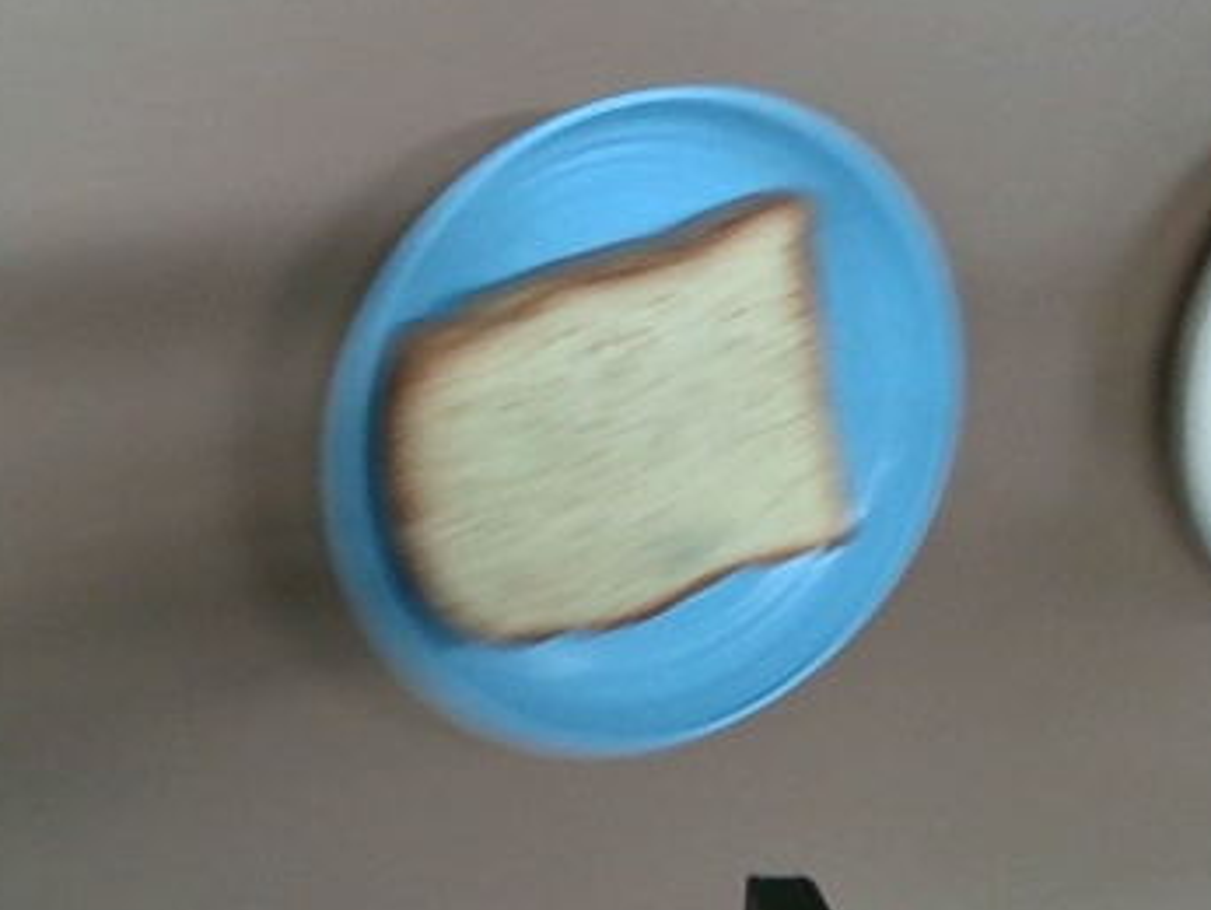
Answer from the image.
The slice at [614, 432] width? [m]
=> I'd put it at 0.136 metres.
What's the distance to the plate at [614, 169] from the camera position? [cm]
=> Somewhere near 38.6 centimetres.
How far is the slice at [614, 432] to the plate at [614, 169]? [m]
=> Estimated: 0.075 metres.
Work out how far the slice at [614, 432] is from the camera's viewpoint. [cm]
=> It's roughly 38.8 centimetres from the lens.
